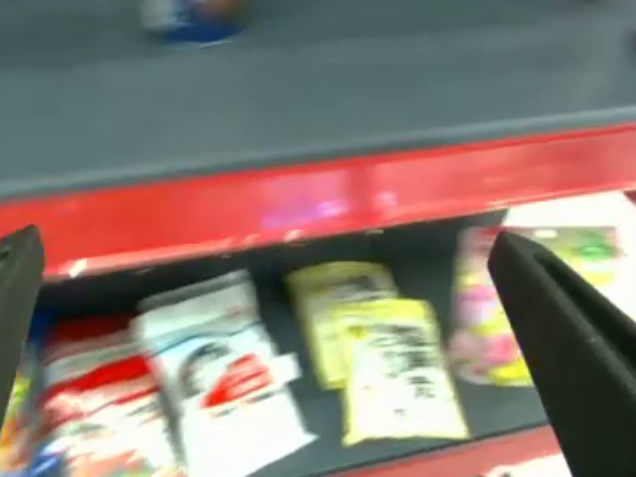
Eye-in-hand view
> When you look at this photo, can you tell me which of the two, point (129, 106) or point (241, 348), is positioned farther away from the camera that took it?
point (241, 348)
> Quick one: depth of point (598, 159) in metres? Digits only.
0.375
> Find the depth of point (502, 158). [metres] Digits only.
0.351
> Estimate how far from the lens point (416, 71) is. [metres] Digits only.
0.405
